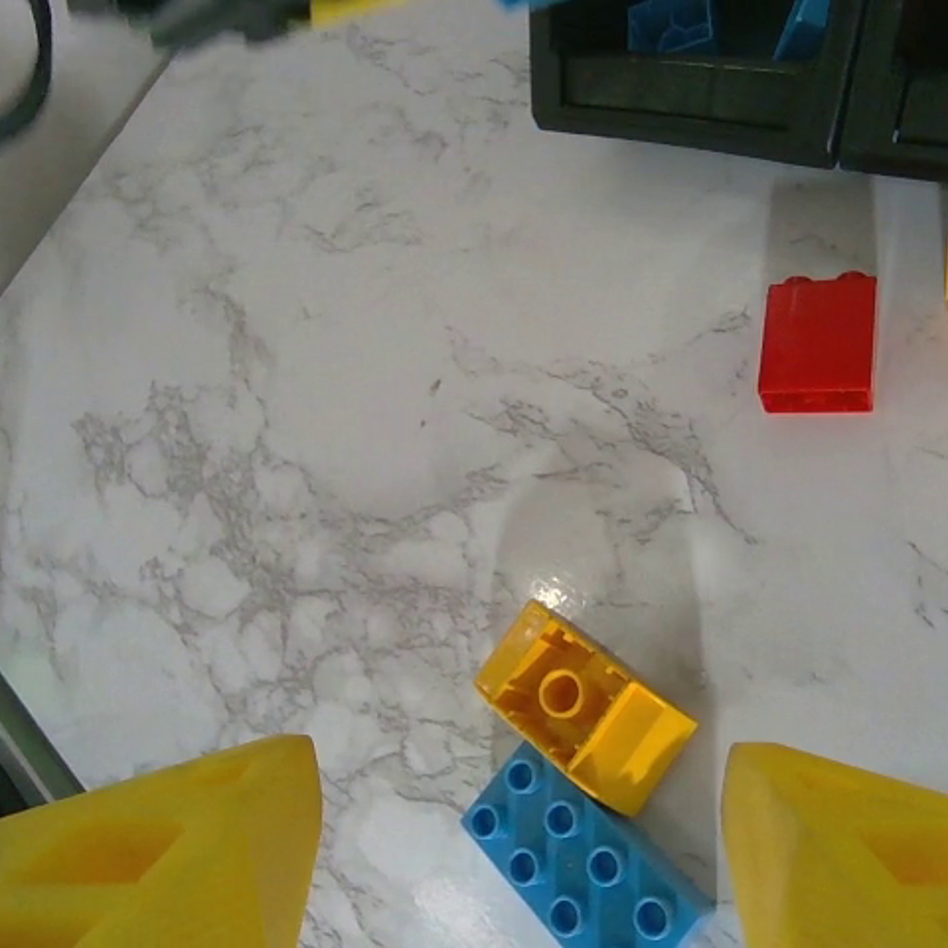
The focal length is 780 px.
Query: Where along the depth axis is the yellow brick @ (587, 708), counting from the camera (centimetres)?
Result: Roughly 21.4cm
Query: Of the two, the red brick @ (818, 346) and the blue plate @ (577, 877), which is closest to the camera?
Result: The blue plate
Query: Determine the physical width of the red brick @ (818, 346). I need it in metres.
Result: Roughly 0.031m
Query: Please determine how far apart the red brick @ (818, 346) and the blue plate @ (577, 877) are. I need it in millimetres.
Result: Roughly 163mm
